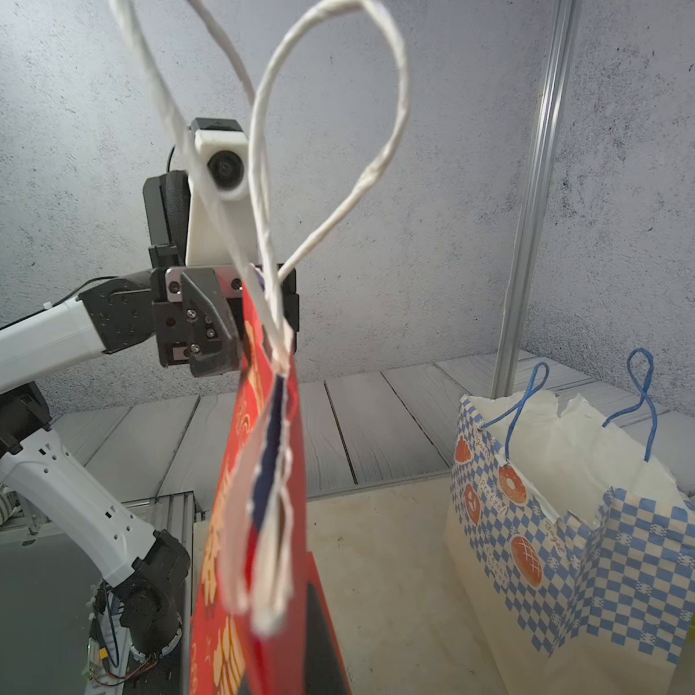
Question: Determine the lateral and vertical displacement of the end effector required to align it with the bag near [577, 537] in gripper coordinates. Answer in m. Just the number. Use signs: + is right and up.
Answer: [0.257, -0.199]

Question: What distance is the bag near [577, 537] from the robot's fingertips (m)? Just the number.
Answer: 0.379

